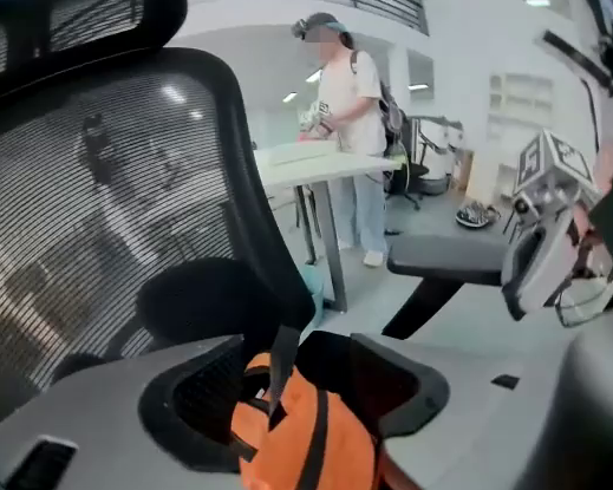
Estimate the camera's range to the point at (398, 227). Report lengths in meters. Maybe 1.575 meters.
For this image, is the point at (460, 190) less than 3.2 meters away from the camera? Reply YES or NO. YES
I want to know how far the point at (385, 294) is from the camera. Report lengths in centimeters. Depth: 102.1 centimeters.
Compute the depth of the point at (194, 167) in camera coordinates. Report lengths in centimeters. Roughly 17.1 centimeters.
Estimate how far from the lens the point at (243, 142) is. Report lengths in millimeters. Somewhere near 209 millimeters.
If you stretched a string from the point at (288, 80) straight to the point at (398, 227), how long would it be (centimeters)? About 460.0 centimeters, straight-line.
